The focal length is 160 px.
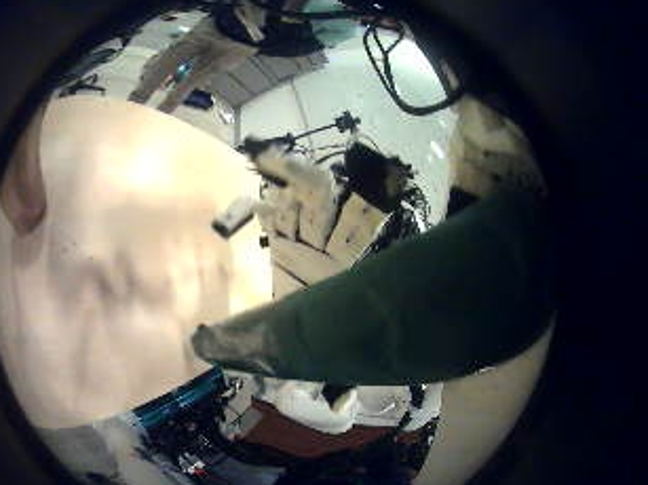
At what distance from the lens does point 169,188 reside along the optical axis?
236 mm

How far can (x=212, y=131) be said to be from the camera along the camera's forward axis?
1262 mm

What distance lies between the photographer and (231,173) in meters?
0.463

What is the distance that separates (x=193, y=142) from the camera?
1.014 ft

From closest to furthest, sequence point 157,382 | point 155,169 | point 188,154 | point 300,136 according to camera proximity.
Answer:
point 157,382
point 155,169
point 188,154
point 300,136

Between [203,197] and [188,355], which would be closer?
[188,355]

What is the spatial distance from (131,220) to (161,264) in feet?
0.354

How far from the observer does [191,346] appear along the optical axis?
211 mm

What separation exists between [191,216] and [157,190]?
0.334 feet

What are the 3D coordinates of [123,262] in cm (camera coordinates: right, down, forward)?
(-32.0, 1.6, 12.0)

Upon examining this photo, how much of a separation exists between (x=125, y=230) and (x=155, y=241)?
0.065 metres

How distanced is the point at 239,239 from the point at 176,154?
311 mm

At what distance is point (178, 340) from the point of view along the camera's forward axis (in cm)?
18.8

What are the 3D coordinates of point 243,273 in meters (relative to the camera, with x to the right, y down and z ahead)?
(-0.251, 0.094, 0.451)

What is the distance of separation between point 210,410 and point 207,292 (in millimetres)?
389

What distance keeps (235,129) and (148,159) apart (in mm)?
2085

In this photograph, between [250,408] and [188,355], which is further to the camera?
[250,408]

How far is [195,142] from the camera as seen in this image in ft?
1.036

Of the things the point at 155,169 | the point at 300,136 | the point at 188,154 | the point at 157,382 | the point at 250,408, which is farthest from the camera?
the point at 250,408

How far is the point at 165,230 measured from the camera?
21.7 centimetres

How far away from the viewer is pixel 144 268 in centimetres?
15.9

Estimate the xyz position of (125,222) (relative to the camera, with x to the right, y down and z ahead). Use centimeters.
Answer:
(-32.8, -5.8, 13.2)

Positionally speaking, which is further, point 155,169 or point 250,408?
point 250,408
